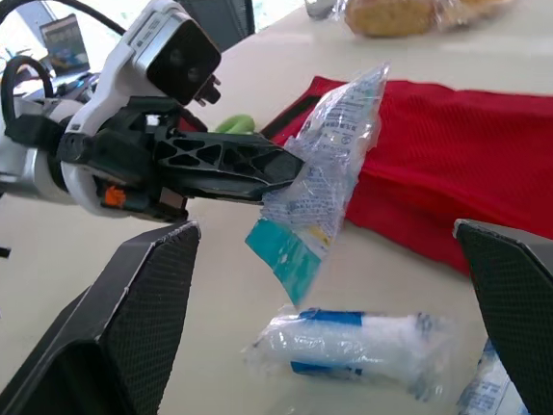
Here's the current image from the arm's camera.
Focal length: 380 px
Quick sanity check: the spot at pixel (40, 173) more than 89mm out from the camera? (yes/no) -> Yes
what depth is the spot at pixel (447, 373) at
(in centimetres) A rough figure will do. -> Approximately 19cm
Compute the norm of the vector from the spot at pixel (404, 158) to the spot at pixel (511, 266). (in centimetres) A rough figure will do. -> Approximately 24cm
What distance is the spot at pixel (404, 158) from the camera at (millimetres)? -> Approximately 307mm
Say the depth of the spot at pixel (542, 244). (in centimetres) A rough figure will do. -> Approximately 7cm
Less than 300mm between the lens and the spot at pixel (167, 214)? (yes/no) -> Yes
